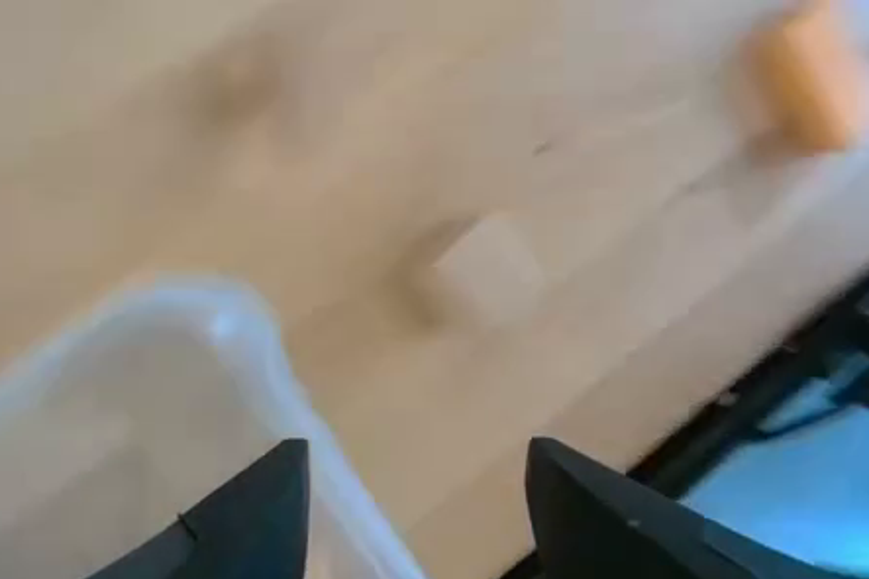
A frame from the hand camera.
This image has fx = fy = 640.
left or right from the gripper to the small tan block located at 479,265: Right.
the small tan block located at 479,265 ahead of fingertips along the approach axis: 6.2 in.
